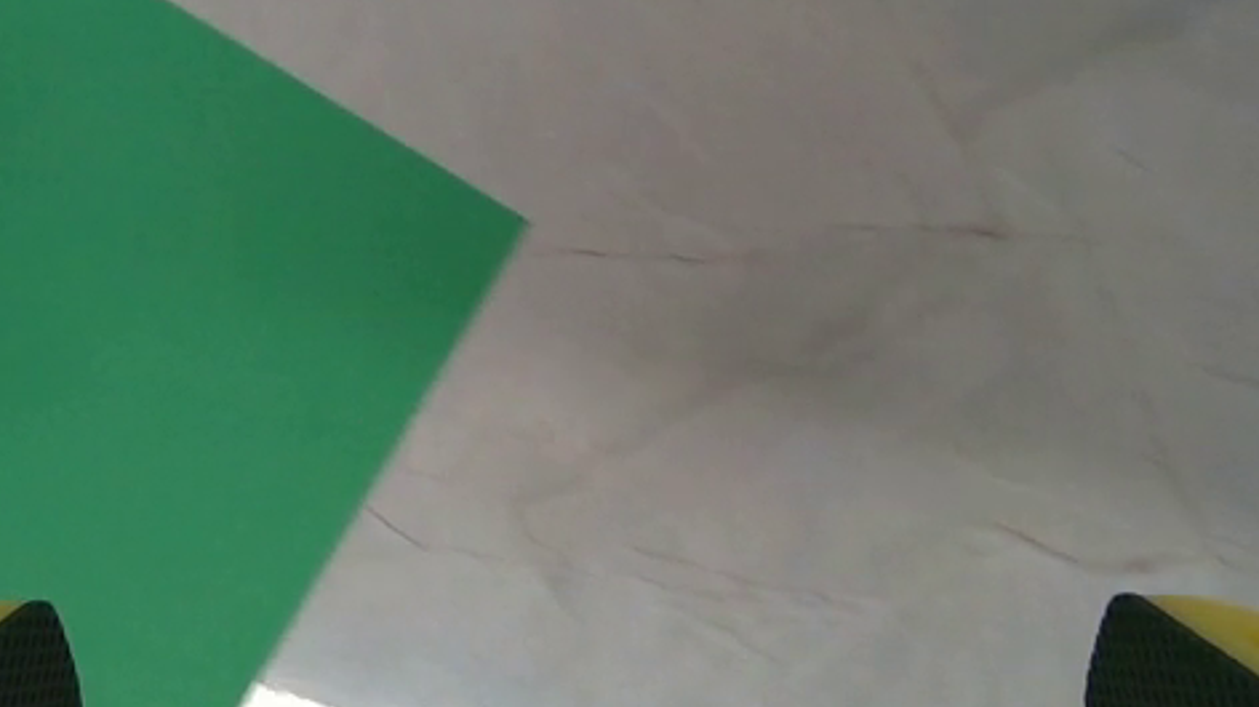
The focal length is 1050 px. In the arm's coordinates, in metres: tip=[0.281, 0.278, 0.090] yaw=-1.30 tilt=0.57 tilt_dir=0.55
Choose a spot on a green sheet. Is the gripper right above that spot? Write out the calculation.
Green sheet: pixel (92, 313)
Where the gripper would land: (665, 516)
Offset right in the image ≈ -0.104 m
Offset up in the image ≈ 0.035 m
Image right, in the arm's axes = (cos(yaw), sin(yaw)) = (cos(-1.30), sin(-1.30)) = (0.267, -0.964)
Image up, in the arm's axes = (-sin(yaw), cos(yaw)) = (0.964, 0.267)
Move = offset right × image right + offset up × image up = -0.104 × (0.267, -0.964) + 0.035 × (0.964, 0.267) = (0.006, 0.110) m
New position = tip + move = (0.281, 0.278) + (0.006, 0.110) = (0.287, 0.388) m
Length of the move = √(0.006² + 0.110²) = 0.110 m
Lined up (within 0.02 m)? 0.110 ≥ 0.02, so no
